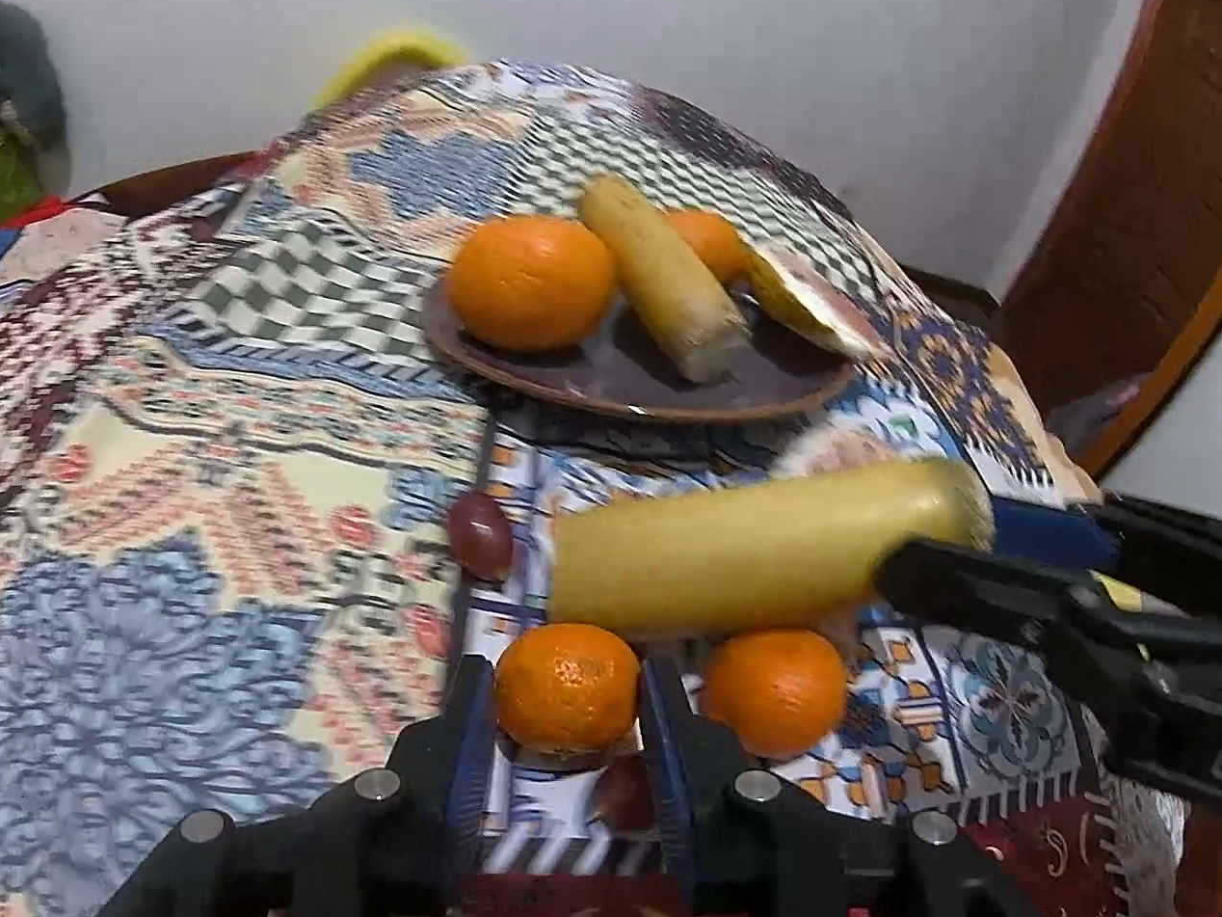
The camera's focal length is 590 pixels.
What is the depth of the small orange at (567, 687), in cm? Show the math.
Real size ≈ 2.8 cm
Endpoints: (567, 624), (567, 755)
Size in pixels = 755 - 624 = 131 px
Depth = focal length · real size / size in pixels = 590 · 2.8 / 131 = 12.6 cm
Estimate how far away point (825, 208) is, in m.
0.488
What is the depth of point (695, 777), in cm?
8.1
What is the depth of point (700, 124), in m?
0.494
